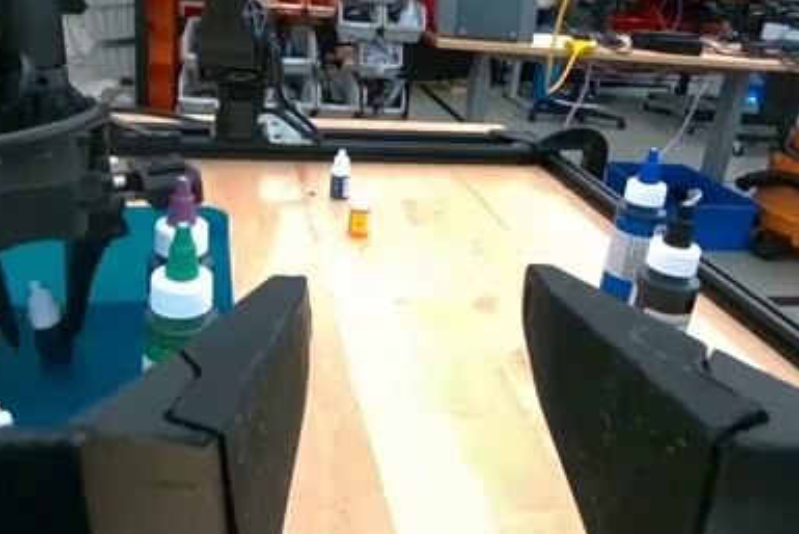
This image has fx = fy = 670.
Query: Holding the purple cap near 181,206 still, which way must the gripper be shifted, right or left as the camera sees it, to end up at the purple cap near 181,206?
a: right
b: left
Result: b: left
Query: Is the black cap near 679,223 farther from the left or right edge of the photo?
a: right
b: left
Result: b: left
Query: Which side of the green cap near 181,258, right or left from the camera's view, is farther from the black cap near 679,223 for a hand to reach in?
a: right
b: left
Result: b: left
